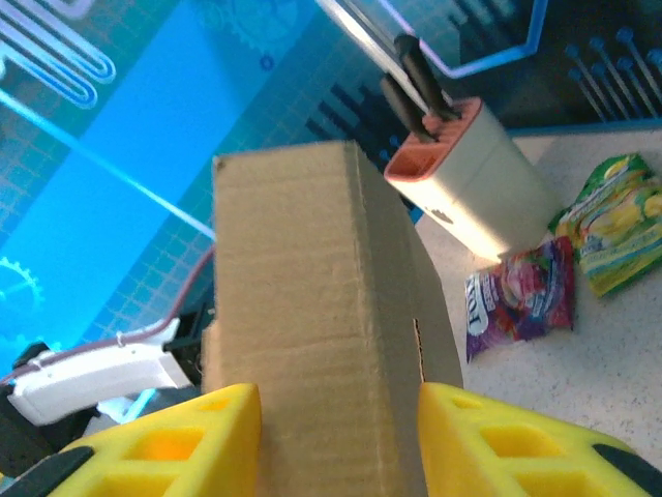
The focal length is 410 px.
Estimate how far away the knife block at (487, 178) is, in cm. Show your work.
True size ~ 14.1 cm
Edge pixels: (435, 220), (520, 152)
Size in the image = sqrt((520 - 435)**2 + (220 - 152)**2) = 109 px
Distance from the camera = focal length * true size / size in the image = 410 * 14.1 / 109 = 53.0 cm
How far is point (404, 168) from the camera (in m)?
0.572
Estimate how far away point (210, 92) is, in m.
0.738
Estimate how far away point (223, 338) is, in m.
0.103
